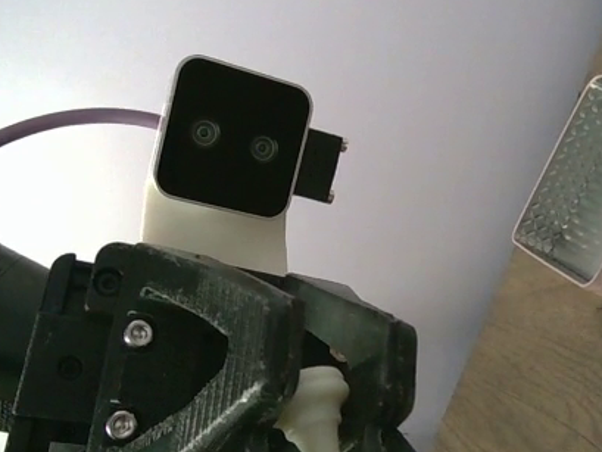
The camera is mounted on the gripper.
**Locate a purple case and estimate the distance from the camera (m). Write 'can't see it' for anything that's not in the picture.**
can't see it

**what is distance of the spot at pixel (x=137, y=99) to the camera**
~0.717 metres

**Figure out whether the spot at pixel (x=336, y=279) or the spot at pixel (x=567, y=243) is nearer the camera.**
the spot at pixel (x=567, y=243)

